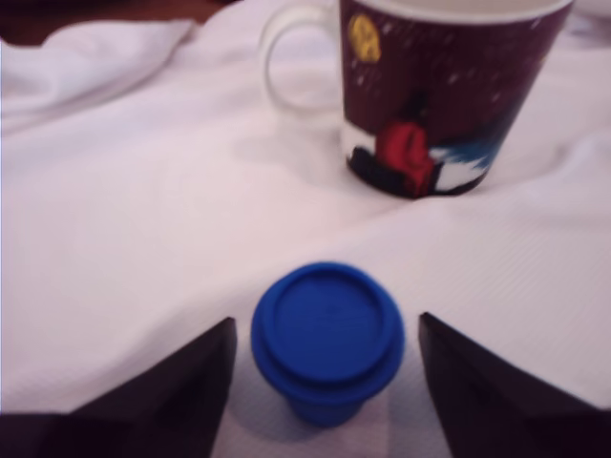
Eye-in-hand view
Between the blue coffee capsule near (326, 336) and the white cloth near (142, 239), the more distant from the lens is the white cloth.
The blue coffee capsule near (326, 336) is approximately 0.035 m in width.
